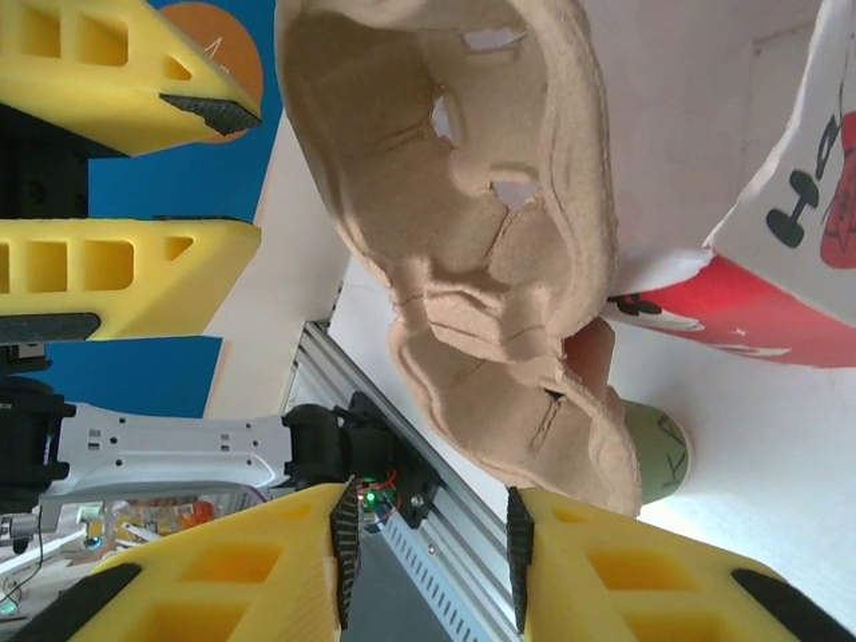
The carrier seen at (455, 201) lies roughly 5 inches from the fingertips.
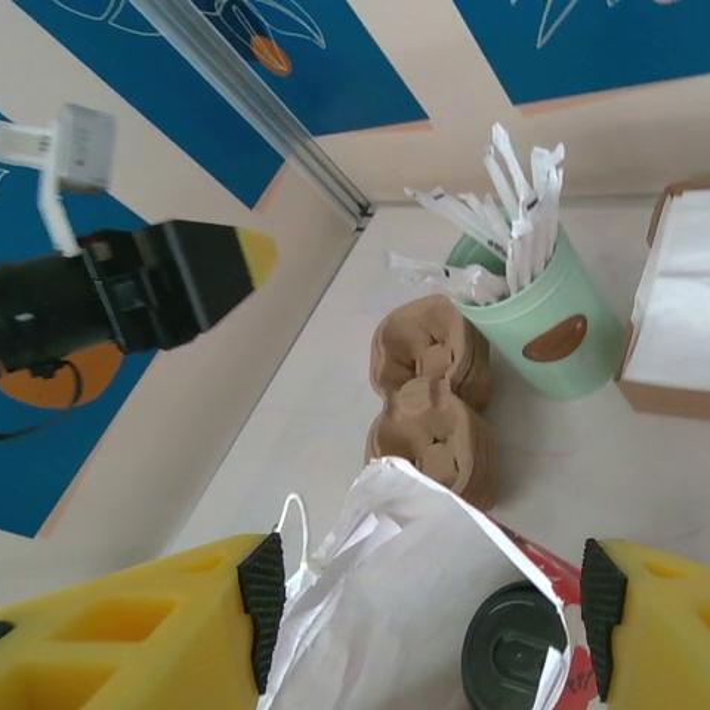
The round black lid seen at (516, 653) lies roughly 11 inches from the fingertips.
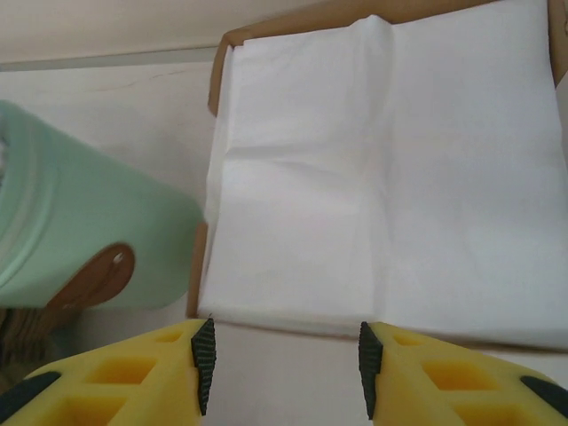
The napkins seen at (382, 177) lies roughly 5 inches from the fingertips.
